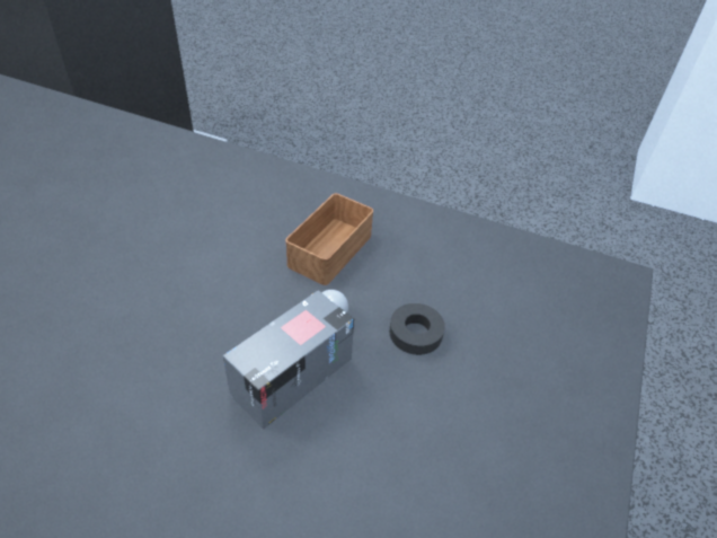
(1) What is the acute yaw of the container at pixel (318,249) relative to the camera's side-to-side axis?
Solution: 59 deg
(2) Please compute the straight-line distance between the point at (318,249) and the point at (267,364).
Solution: 267 millimetres
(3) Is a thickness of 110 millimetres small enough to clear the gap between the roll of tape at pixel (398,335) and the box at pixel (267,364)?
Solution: no
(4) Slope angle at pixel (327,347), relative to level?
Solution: 90 deg
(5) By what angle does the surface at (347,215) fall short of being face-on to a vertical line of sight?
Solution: 90 deg
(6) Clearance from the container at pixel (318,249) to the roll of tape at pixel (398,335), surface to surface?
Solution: 104 millimetres
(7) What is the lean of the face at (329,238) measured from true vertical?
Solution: 90 deg
